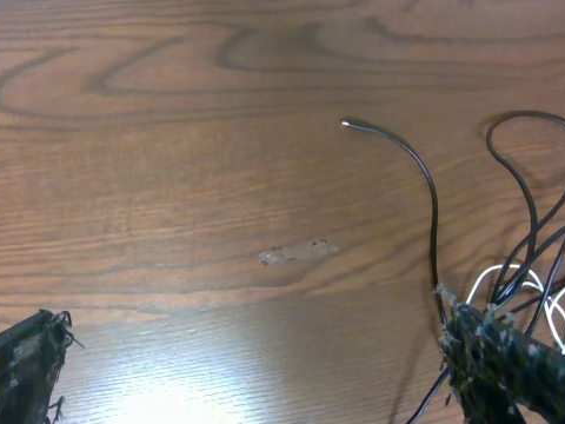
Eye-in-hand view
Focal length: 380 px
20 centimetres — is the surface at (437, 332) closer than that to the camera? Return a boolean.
false

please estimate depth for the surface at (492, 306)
41.5 centimetres

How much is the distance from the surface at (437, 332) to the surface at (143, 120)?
37.8 centimetres

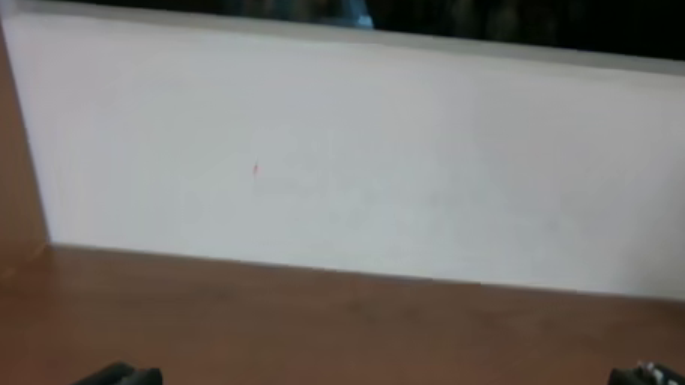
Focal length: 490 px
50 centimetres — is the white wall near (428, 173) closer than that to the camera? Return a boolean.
false

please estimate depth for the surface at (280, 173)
78.0 centimetres

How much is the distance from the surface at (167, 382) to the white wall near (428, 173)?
45.6 centimetres

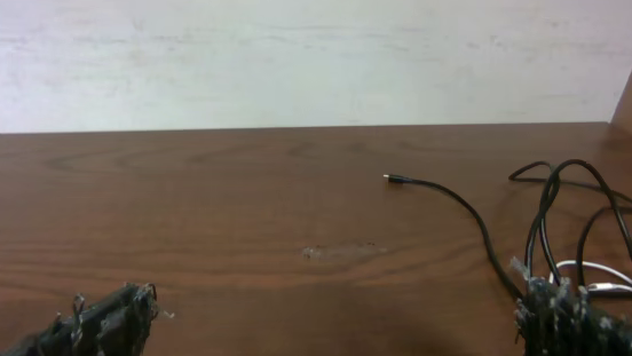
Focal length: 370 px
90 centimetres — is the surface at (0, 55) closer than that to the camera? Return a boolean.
true

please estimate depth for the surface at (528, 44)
56.4 centimetres

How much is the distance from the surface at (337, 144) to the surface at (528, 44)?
33.4 centimetres

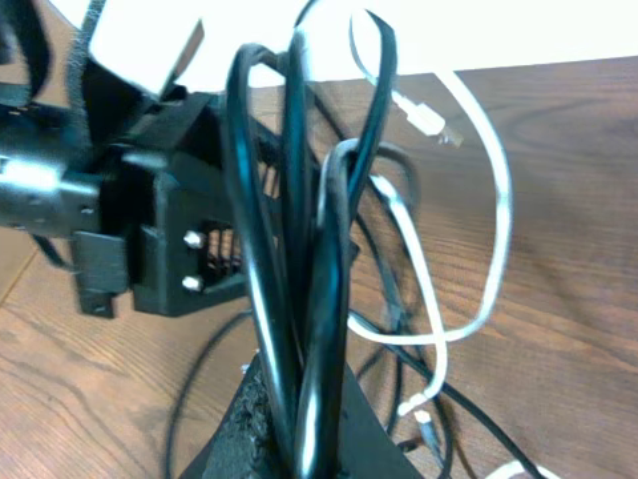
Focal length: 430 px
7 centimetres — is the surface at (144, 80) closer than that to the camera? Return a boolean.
false

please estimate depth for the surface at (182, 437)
48.8 centimetres

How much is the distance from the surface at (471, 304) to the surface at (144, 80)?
37.3 centimetres

